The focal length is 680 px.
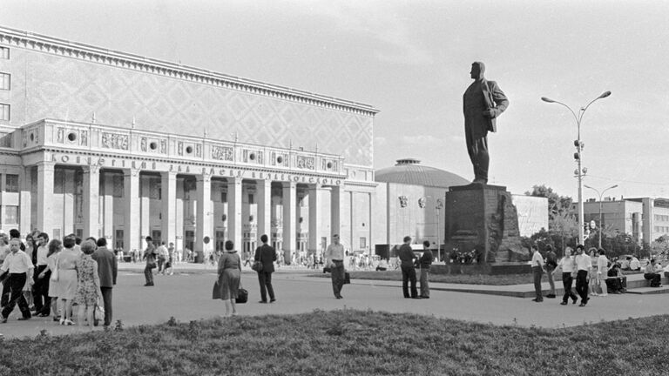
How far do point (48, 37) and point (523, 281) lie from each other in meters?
49.7

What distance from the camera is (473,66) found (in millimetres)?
25328

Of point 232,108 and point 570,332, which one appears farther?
point 232,108

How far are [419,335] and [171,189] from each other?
171 feet

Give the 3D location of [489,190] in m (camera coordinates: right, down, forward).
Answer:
(5.39, 0.08, 23.86)

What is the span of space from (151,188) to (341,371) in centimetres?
5811

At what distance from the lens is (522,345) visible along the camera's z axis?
1016cm

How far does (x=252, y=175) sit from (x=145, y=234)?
12.5 metres

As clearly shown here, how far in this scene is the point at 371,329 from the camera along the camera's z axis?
37.1 feet

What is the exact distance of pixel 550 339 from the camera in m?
10.7

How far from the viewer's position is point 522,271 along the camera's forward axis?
2452 cm

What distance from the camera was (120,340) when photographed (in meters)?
9.93

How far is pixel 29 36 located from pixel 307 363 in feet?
184

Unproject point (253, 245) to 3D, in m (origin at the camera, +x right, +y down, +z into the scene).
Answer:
(-8.50, 6.05, 71.44)

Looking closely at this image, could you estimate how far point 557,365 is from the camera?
897 centimetres

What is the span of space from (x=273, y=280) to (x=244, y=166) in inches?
1556

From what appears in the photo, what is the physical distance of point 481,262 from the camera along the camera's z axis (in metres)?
23.8

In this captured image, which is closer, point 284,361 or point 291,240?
point 284,361

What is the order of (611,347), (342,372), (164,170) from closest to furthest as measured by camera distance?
(342,372), (611,347), (164,170)

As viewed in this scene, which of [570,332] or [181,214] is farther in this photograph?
[181,214]

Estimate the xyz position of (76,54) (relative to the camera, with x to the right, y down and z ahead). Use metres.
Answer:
(-22.88, -11.84, 60.62)

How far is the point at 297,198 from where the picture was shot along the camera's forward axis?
77.0 metres

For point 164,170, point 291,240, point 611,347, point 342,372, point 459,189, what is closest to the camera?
point 342,372
